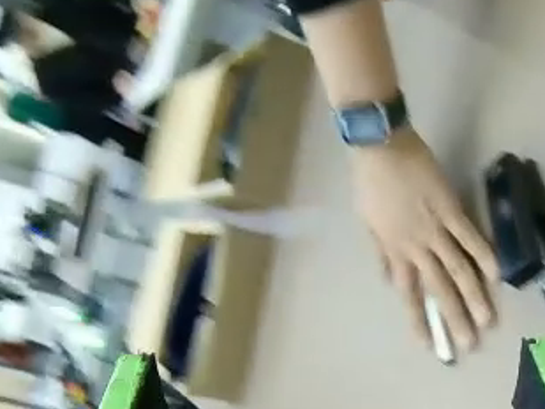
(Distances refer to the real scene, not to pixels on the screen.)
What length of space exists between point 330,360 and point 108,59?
2.205 meters

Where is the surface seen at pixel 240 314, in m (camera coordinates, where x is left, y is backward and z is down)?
(0.044, -0.871, 0.151)

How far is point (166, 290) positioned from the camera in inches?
40.56

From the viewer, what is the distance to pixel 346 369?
65.7 centimetres

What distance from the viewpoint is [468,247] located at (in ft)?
1.695

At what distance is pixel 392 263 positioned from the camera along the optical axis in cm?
56.9

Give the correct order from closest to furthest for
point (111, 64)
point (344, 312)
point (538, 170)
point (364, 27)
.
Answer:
point (538, 170) → point (364, 27) → point (344, 312) → point (111, 64)

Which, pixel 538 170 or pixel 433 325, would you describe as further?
pixel 433 325

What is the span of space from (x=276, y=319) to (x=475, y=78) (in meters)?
0.418

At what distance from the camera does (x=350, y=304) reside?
68.6 centimetres

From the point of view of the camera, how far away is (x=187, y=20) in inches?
80.60

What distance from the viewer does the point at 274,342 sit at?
0.828 metres

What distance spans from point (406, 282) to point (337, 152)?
278mm

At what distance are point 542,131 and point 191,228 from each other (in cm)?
60.9

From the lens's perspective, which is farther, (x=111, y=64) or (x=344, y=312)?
(x=111, y=64)

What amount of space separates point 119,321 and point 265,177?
73.69 inches

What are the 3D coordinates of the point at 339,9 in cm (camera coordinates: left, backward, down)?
(-5.6, -53.0, -16.6)

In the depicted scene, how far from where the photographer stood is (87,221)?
102.86 inches

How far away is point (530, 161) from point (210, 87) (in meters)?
0.695

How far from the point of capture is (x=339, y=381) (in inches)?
26.17

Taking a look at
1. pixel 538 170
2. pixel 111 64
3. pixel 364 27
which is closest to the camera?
pixel 538 170

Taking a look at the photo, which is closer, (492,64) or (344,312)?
(492,64)

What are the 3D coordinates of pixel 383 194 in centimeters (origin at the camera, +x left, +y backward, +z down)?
(-9.7, -55.7, -0.8)
